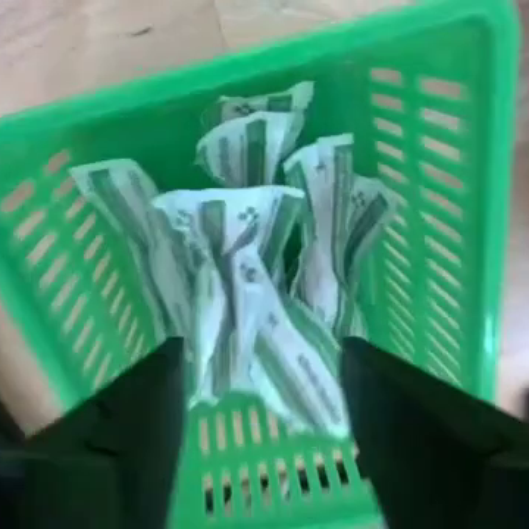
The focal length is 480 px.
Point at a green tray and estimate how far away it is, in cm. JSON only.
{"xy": [410, 68], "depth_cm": 11.0}
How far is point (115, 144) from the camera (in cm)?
13.9
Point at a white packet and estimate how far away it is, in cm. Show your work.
Pixel: (244, 147)
Endpoints: (197, 149), (290, 149)
Apparent size = 290 − 197 = 93 px
Actual size ≈ 2.5 cm
Depth = focal length × actual size ÷ apparent size = 480 × 2.5 ÷ 93 = 12.9 cm
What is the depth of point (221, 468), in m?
0.177
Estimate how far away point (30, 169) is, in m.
0.117
